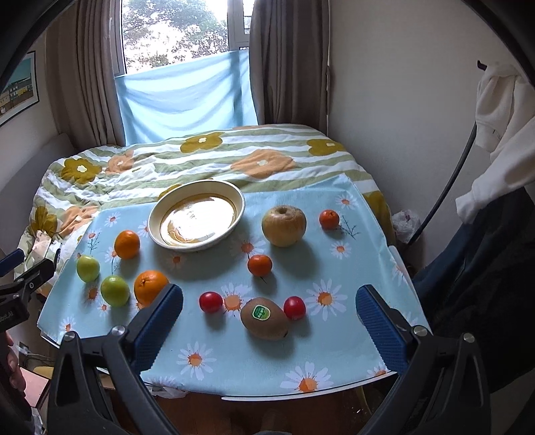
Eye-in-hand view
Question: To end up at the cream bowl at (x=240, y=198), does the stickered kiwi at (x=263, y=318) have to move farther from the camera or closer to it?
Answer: farther

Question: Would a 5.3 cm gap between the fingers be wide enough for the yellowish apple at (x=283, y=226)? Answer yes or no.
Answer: No.

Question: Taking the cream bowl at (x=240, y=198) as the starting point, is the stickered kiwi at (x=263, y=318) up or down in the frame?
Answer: down

